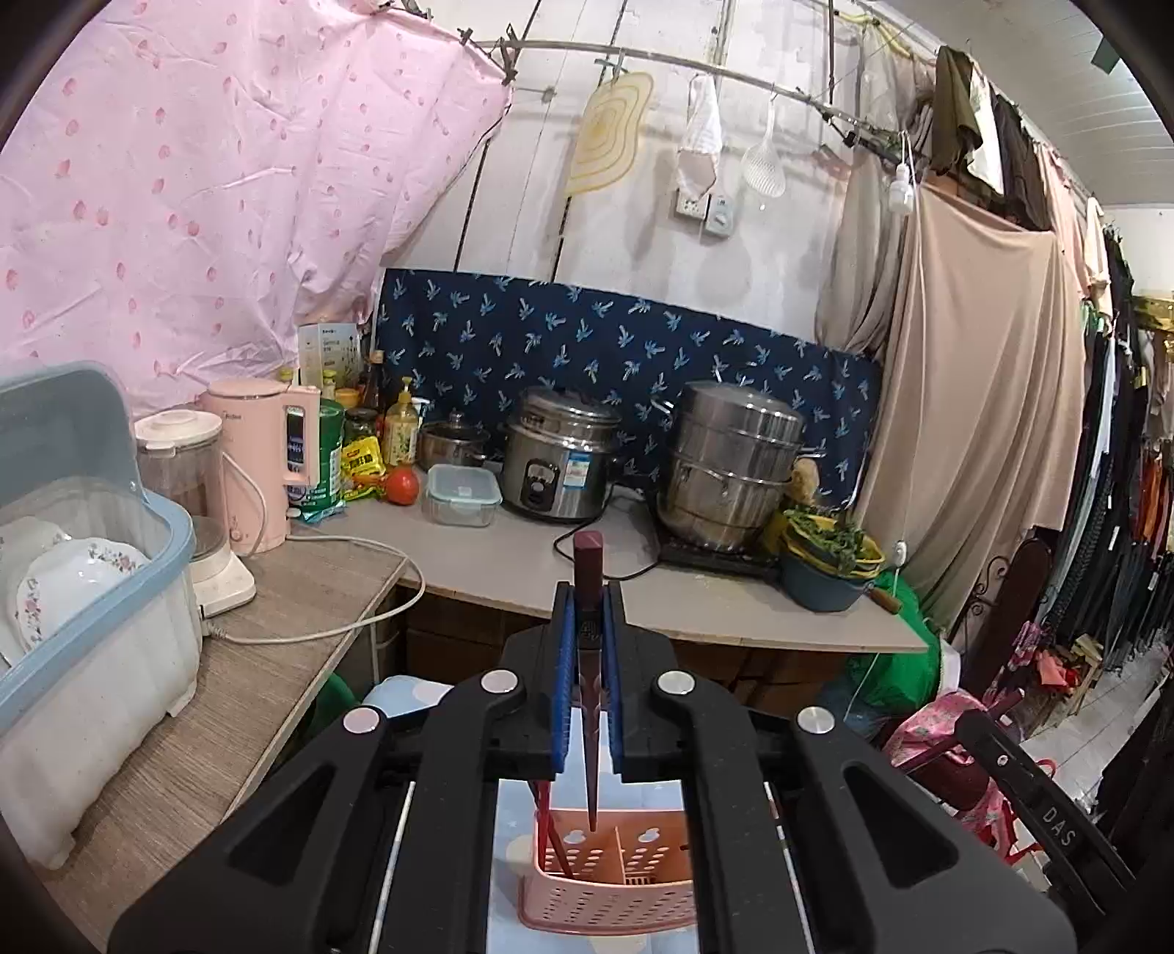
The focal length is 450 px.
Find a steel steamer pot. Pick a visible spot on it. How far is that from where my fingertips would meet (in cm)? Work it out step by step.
Where the fingertips would meet: at (587, 593), depth ≈ 13.1 cm
Steel steamer pot: at (735, 442), depth ≈ 82.8 cm
Forward = object depth - fingertip depth = 82.8 - 13.1 = 69.7 cm
Right of the fingertips ≈ 28.0 cm
Down from the fingertips ≈ -9.9 cm
Straight-line distance = √(forward² + right² + down²) = √(69.7² + 28.0² + (-9.9)²) = 75.8 cm
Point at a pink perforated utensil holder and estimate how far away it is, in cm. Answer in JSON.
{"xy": [650, 859], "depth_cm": 27.7}
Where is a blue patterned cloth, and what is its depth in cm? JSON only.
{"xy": [475, 339], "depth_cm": 113.6}
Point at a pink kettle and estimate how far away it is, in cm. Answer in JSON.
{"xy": [250, 405], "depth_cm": 48.4}
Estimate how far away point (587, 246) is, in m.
1.150
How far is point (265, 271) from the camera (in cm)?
59.7
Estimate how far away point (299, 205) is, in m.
0.626
